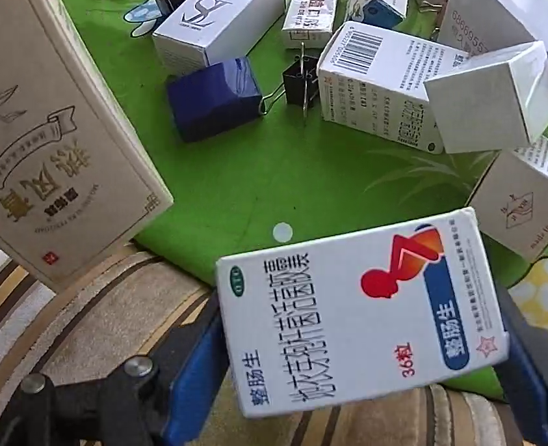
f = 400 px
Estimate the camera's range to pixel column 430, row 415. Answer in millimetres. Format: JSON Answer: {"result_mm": 137}
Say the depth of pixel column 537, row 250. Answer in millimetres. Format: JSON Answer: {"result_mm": 142}
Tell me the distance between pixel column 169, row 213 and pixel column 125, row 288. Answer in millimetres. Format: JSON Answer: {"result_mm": 48}
